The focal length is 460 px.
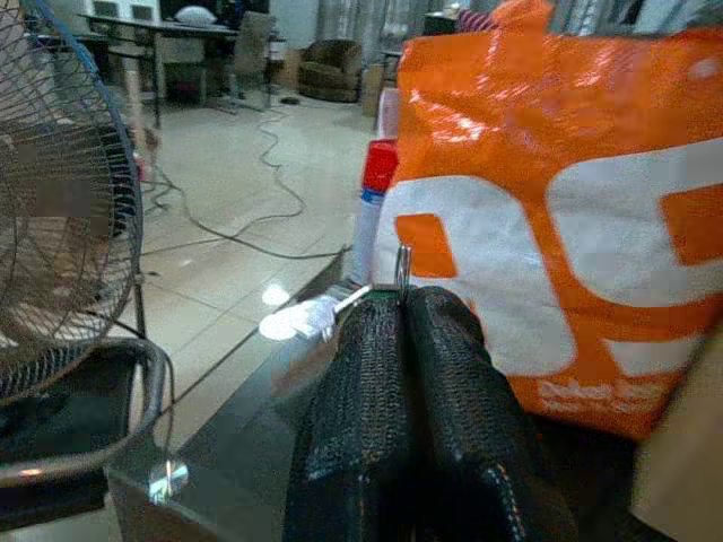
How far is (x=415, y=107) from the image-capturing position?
0.355 meters

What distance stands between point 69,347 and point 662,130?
20.65 inches

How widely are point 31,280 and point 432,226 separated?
13.97 inches

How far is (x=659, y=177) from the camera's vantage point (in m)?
0.277

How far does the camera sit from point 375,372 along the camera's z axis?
2.63 inches

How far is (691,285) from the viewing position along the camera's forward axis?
11.58 inches

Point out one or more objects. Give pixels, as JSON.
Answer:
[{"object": "thin metal ring", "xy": [402, 268]}]

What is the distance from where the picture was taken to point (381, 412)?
2.38 inches

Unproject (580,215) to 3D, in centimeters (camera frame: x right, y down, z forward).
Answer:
(14.4, -3.3, 30.2)

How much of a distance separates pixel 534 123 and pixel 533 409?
223mm

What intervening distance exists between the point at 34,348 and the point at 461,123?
1.419ft

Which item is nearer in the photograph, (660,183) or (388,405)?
(388,405)

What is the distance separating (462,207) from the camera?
13.41 inches

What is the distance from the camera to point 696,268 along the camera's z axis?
0.289 m

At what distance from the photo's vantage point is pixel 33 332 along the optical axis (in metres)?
0.424

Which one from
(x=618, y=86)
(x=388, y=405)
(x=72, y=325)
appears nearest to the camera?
(x=388, y=405)

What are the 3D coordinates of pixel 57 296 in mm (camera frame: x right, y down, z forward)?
(-283, 29, 425)

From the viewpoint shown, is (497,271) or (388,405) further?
(497,271)
